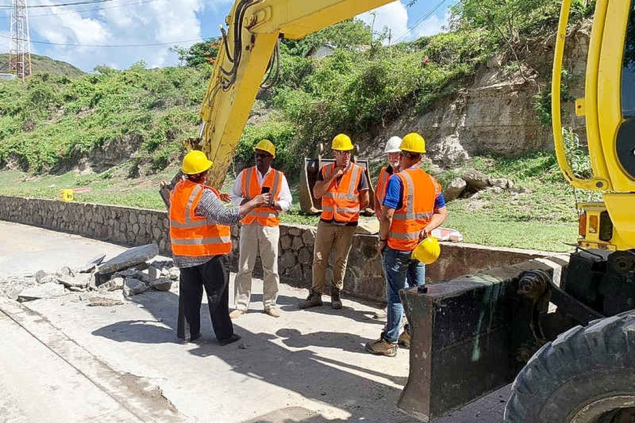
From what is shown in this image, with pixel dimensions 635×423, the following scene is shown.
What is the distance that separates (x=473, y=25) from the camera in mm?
14914

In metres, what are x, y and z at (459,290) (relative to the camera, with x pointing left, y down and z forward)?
(-0.75, 0.42, 2.93)

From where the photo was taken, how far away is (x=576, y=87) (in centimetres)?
1052

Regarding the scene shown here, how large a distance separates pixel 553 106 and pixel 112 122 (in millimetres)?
31007

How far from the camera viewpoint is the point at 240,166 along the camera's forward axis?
18453 mm

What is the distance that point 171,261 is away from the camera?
9141mm

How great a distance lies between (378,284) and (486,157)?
586cm

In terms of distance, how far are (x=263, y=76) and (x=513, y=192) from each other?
18.7ft

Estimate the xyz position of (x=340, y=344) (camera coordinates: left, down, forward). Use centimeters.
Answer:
(-22, 126, 528)

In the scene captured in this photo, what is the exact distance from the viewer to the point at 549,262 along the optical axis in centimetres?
395

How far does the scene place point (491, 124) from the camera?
1190 cm

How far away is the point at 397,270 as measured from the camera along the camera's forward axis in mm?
4680

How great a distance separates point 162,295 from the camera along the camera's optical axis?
24.4 feet

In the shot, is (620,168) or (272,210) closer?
(620,168)

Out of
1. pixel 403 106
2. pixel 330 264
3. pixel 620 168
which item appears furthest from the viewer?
pixel 403 106

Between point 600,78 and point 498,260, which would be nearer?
point 600,78

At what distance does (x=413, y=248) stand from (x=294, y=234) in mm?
3547

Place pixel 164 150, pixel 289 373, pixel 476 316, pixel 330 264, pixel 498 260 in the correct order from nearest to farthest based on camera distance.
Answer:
1. pixel 476 316
2. pixel 289 373
3. pixel 498 260
4. pixel 330 264
5. pixel 164 150

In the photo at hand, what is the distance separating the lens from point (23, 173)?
29625 mm

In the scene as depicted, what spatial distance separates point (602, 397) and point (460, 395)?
3.11 feet

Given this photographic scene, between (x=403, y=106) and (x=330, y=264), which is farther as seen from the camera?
(x=403, y=106)

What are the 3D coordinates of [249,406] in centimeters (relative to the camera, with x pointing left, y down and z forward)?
(49, 140, 402)

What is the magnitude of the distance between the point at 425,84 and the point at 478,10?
2.09m
